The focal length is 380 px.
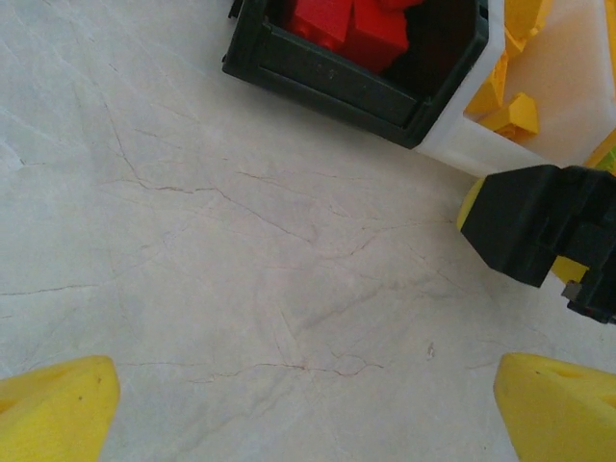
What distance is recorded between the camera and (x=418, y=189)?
26.0cm

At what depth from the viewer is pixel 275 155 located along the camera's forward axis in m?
0.214

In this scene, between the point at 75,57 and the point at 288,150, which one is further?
the point at 288,150

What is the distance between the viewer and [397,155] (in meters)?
0.257

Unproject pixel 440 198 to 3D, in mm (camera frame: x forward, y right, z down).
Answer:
(268, 98, -24)

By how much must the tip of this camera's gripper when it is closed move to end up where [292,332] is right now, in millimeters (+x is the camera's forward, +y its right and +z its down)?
(105, -6, 17)

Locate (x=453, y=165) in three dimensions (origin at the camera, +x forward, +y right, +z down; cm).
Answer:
(24.0, 9.6, -4.3)

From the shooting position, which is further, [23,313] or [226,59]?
[226,59]

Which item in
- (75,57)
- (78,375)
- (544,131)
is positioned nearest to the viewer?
(78,375)

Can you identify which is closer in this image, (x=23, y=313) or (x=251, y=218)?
(x=23, y=313)

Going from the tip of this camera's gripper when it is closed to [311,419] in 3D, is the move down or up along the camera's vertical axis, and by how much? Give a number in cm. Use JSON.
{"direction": "down", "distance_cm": 6.1}

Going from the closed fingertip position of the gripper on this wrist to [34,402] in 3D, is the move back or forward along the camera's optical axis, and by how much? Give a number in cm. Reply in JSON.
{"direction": "back", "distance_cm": 2.6}

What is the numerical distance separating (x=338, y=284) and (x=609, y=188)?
0.142 m

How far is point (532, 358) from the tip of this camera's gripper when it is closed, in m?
0.052

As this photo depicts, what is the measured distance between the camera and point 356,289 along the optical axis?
221 mm

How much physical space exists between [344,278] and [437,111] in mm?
108

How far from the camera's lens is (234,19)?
220mm

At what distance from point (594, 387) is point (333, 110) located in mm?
167

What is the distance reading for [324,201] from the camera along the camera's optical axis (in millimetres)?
223

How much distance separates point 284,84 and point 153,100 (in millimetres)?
66

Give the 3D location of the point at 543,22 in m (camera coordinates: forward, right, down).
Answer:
(0.289, 0.186, -0.162)

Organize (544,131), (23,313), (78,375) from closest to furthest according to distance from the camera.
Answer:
1. (78,375)
2. (23,313)
3. (544,131)

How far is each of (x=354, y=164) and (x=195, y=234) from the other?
0.361 feet

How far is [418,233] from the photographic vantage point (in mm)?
251

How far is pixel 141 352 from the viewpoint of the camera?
0.540 ft

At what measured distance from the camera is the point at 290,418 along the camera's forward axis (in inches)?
7.41

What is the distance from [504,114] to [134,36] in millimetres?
247
